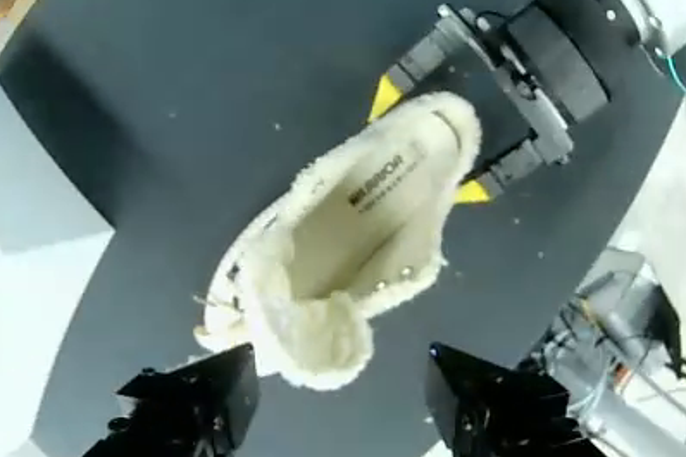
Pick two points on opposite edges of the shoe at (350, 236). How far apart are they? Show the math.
True size ≈ 9.6 cm
Opposite edges: (290, 188), (420, 292)
Apparent size = √((420 - 290)² + (292 - 188)²) = 166 px
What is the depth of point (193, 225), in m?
0.286
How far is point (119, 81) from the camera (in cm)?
27.1
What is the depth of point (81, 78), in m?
0.266
